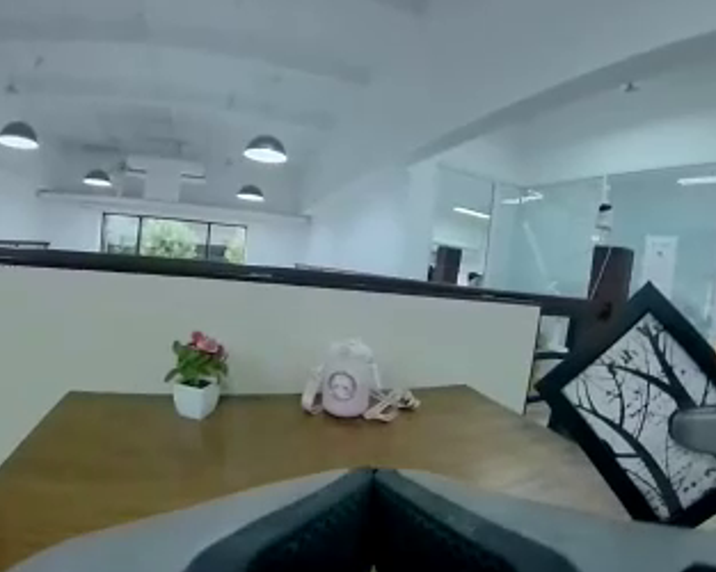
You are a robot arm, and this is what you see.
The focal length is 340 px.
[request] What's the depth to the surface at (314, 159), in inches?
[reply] About 206.7 in.
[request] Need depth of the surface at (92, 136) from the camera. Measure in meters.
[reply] About 4.494 m.
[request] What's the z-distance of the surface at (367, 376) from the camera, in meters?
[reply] About 0.662 m.
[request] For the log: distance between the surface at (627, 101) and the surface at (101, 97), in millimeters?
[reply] About 6260 mm.
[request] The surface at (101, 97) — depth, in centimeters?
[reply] About 377.7 cm.
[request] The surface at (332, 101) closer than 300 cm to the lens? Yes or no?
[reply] No.
